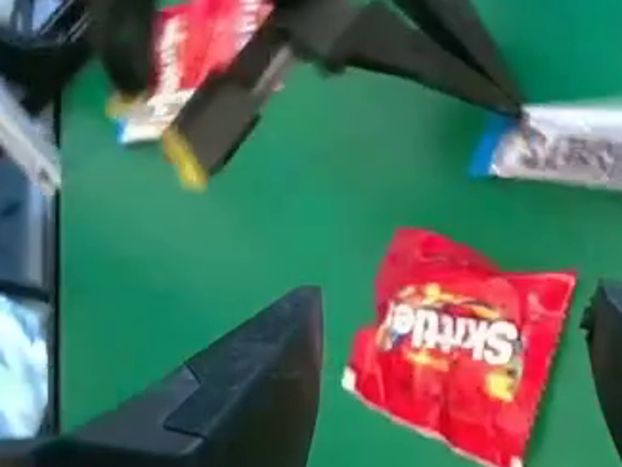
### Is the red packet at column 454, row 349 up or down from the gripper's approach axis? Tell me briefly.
It's down.

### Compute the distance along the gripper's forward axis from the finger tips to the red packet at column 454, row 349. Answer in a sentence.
The gripper's remaining advance to be level with the red packet at column 454, row 349 is 9.3 centimeters.

